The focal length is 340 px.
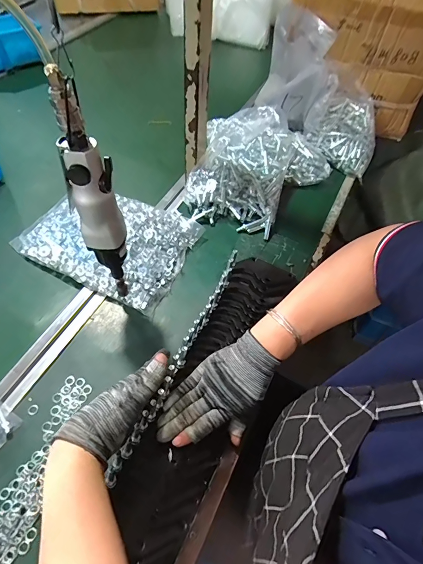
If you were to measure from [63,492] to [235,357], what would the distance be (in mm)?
241

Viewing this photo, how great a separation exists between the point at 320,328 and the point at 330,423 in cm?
17.6

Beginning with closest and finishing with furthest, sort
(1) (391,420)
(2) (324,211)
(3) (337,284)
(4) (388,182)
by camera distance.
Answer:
(1) (391,420), (3) (337,284), (2) (324,211), (4) (388,182)

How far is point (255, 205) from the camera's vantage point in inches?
25.94

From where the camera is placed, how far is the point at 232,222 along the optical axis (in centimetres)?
66.4

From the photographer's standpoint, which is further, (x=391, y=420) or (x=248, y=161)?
(x=248, y=161)

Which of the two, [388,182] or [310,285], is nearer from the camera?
[310,285]

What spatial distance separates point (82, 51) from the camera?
1.041 meters

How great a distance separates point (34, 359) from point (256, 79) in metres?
1.090

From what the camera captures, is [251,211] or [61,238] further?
[251,211]

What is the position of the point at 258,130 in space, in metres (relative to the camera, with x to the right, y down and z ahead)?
(0.095, -0.306, 0.697)

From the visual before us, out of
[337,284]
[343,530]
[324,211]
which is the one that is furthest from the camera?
[324,211]

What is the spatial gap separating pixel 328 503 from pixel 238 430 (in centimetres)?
22.3

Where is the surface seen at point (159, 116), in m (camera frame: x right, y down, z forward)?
(-0.131, -0.417, 0.868)

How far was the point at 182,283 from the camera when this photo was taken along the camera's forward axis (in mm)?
584

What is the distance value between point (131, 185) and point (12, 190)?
23.1 cm

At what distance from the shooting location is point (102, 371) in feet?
1.592

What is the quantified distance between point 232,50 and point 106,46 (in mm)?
486

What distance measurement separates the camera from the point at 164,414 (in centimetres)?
43.0

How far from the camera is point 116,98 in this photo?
0.957 metres

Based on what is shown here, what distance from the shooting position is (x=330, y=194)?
74.9 cm

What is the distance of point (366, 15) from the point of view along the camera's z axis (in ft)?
2.218

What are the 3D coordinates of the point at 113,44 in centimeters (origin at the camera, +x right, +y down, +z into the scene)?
(-36.0, -87.4, 126.6)
